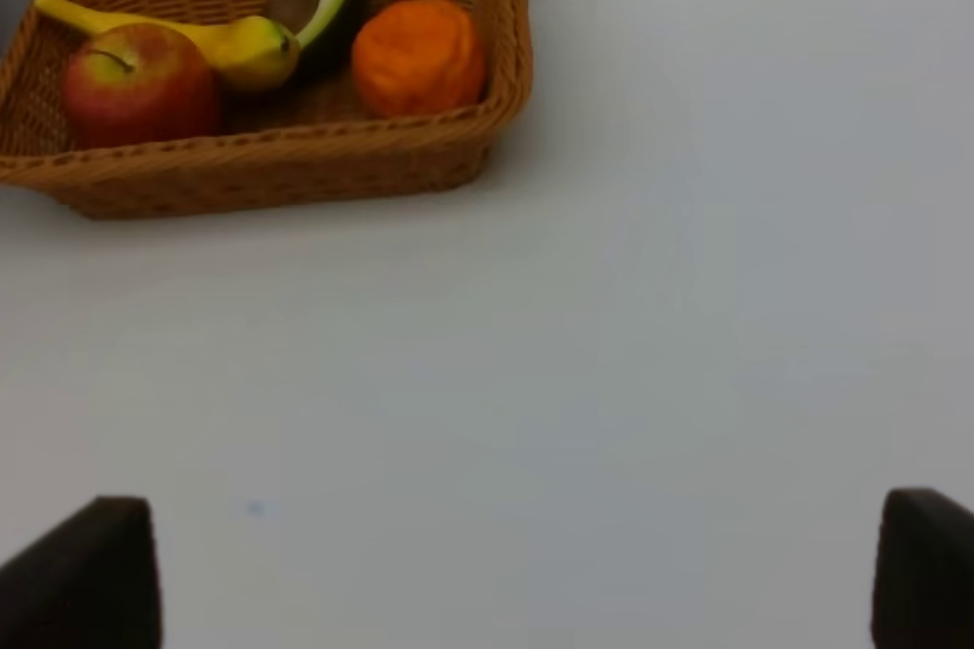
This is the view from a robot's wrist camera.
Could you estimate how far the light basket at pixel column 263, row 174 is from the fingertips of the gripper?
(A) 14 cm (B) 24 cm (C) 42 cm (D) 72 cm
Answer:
C
